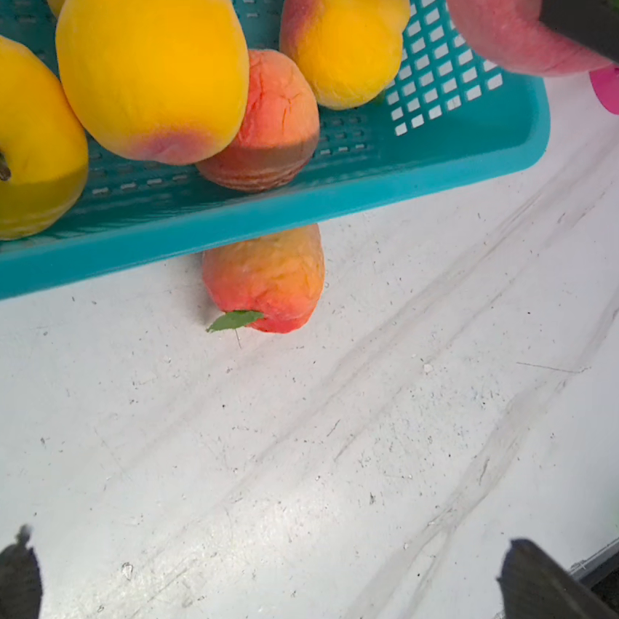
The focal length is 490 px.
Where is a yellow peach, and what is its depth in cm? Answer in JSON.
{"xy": [345, 17], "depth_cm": 26.6}
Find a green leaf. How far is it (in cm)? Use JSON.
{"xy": [238, 317], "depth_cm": 25.8}
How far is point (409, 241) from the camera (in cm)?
36.1
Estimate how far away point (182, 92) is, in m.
0.184
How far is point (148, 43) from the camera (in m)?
0.175
